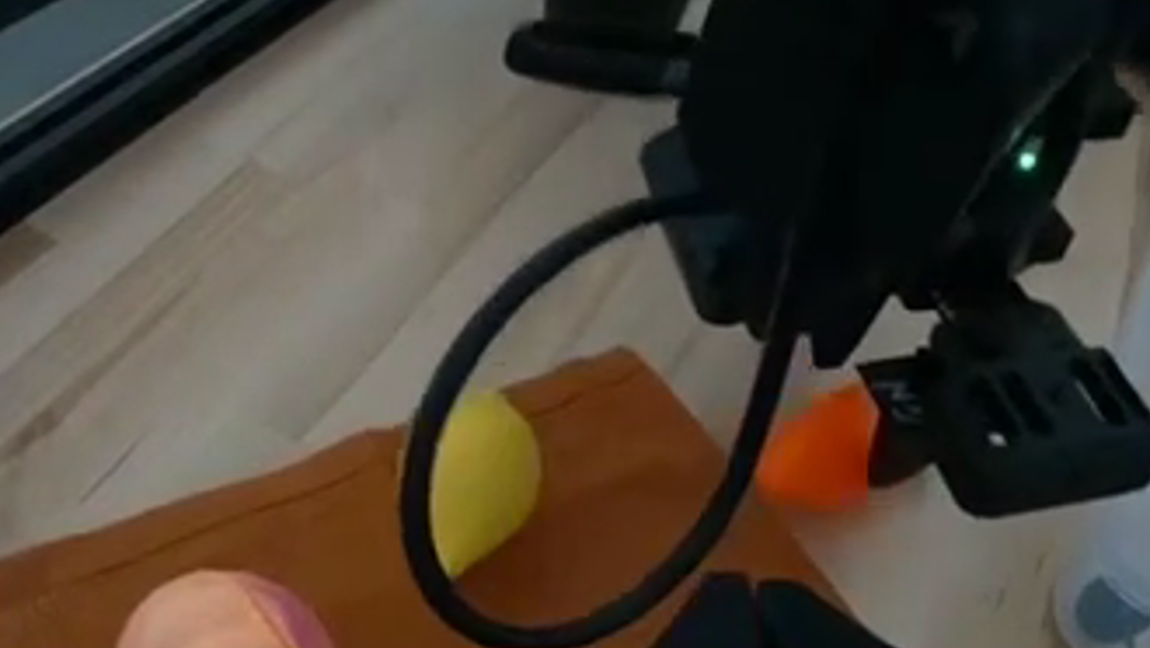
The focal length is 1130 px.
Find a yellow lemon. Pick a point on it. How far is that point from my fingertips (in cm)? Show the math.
Where the fingertips would meet: at (757, 644), depth ~ 11.0 cm
Yellow lemon: at (486, 482), depth ~ 33.0 cm
Forward = object depth - fingertip depth = 33.0 - 11.0 = 22.0 cm
Right of the fingertips ~ -5.9 cm
Down from the fingertips ~ -0.9 cm
Straight-line distance = sqrt(forward**2 + right**2 + down**2) = sqrt(22.0**2 + (-5.9)**2 + (-0.9)**2) = 22.8 cm
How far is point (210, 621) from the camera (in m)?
0.27
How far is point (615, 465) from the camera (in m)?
0.39
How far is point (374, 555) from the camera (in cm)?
34.2
